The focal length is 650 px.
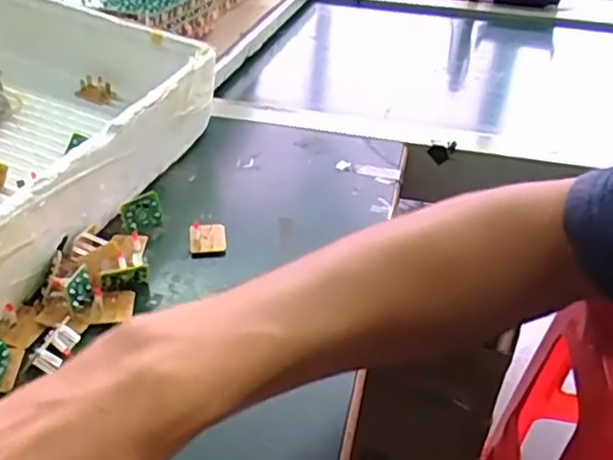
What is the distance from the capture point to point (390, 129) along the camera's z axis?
0.601 m

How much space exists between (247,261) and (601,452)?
0.563 metres

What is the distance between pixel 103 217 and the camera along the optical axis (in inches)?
17.81

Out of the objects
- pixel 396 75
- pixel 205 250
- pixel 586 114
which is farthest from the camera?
pixel 586 114

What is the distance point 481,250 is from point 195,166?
0.297 meters

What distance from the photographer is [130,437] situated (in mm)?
220

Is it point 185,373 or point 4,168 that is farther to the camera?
point 4,168

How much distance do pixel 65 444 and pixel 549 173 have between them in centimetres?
50.4

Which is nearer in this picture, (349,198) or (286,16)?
(349,198)

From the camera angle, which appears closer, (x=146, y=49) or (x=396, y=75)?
(x=146, y=49)

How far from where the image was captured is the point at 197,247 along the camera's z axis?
1.469ft

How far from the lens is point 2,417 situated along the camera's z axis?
8.62 inches

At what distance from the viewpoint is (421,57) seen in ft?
3.447

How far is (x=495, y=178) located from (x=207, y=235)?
0.282 metres

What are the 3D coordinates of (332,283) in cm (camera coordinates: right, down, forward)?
(1.1, 2.3, 27.9)

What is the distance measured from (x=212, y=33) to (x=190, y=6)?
0.249ft

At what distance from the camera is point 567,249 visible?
0.308m

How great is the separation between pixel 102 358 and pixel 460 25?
0.852 m

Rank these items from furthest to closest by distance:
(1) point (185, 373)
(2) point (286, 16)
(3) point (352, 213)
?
(2) point (286, 16), (3) point (352, 213), (1) point (185, 373)

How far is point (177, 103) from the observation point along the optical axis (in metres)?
0.503

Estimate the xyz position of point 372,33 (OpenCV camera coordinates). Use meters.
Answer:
(0.103, -0.307, 1.023)

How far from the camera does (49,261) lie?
15.74 inches

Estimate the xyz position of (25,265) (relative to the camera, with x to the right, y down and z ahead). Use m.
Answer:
(-0.164, 0.021, 0.378)
